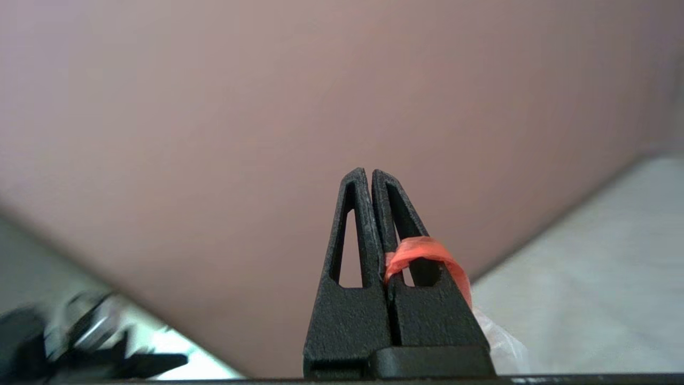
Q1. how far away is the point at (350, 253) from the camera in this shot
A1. 29.7 inches

